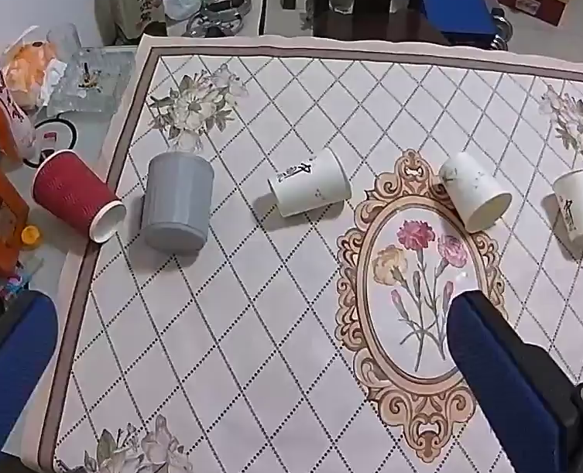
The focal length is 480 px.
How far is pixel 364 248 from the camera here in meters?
0.589

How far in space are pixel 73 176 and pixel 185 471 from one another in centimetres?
37.5

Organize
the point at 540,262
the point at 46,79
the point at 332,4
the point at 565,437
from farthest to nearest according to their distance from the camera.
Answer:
1. the point at 332,4
2. the point at 46,79
3. the point at 540,262
4. the point at 565,437

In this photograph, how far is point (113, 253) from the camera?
1.891ft

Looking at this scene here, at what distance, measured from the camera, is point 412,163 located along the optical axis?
0.649 metres

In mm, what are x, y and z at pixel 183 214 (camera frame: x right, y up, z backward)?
(-121, 23, -529)

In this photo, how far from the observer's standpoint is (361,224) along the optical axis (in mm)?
604

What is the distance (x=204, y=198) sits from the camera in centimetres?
55.6

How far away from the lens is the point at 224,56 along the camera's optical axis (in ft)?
2.461

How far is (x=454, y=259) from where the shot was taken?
0.580 m

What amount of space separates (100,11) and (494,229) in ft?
3.599

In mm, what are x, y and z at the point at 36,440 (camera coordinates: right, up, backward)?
(-281, -249, -456)

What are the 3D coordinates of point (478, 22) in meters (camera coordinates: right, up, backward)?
(0.741, 0.787, -1.590)

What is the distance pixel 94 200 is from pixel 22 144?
200mm

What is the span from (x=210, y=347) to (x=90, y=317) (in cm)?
15.1

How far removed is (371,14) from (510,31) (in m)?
0.898

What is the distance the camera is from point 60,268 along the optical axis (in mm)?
568

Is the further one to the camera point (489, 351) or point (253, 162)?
point (253, 162)

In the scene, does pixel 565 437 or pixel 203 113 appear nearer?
pixel 565 437

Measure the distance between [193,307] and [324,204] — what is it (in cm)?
20.2

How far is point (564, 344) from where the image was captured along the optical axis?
0.522m

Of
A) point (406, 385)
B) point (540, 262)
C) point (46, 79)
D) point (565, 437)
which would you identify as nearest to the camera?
point (565, 437)

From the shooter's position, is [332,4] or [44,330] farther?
[332,4]
